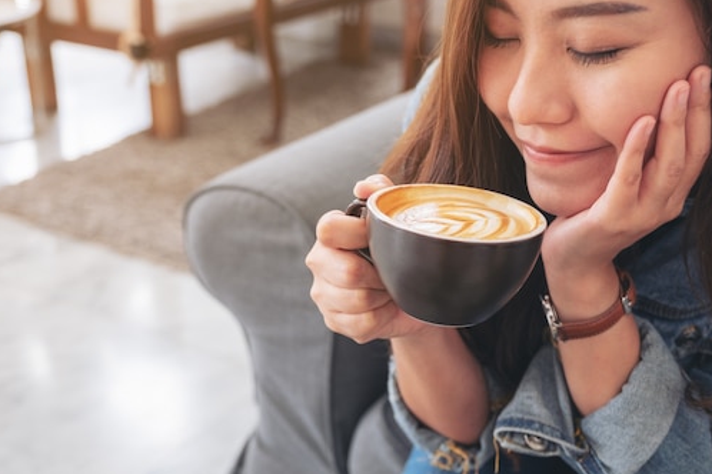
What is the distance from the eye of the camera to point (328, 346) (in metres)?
1.04

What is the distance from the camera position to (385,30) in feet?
14.5

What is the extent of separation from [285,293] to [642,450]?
18.0 inches

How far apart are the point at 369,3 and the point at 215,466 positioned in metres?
2.94

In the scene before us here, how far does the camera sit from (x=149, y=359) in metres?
1.87

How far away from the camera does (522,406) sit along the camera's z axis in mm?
816

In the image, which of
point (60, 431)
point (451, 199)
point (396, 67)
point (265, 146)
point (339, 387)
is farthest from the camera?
point (396, 67)

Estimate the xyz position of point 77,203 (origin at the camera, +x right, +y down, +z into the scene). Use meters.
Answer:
(-0.78, -0.09, 2.53)

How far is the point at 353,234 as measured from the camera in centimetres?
66

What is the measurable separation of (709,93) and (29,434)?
1388 mm

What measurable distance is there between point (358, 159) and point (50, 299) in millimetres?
1230

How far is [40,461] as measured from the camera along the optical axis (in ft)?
5.19

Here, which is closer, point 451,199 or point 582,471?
point 451,199

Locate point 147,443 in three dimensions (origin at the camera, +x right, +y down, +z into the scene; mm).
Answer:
(-378, 376, 1631)

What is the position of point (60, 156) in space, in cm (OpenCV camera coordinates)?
(-94, -26, 288)

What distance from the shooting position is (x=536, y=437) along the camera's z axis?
32.0 inches

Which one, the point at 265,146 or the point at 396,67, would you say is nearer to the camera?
the point at 265,146

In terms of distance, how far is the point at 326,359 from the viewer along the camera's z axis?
3.44 ft

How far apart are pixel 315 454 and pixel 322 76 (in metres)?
2.87

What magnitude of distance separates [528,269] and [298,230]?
448 millimetres

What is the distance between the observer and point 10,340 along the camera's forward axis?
1921 millimetres

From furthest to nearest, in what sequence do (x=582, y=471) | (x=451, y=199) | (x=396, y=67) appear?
(x=396, y=67), (x=582, y=471), (x=451, y=199)

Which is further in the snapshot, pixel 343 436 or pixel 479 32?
pixel 343 436
